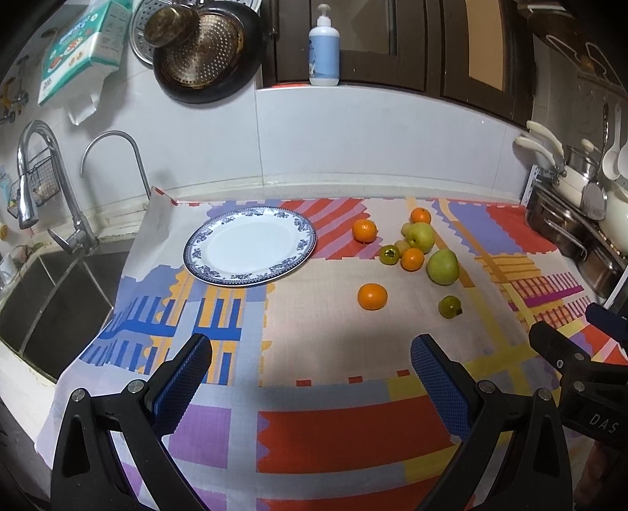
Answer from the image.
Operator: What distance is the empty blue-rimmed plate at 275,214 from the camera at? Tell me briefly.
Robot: About 442 mm from the camera.
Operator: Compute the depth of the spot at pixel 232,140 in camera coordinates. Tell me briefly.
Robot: 414 mm or so.
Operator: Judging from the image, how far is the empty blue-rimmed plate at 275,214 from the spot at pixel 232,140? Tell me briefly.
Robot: Somewhere around 179 mm.
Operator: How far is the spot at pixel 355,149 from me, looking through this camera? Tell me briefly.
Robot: 440 mm.
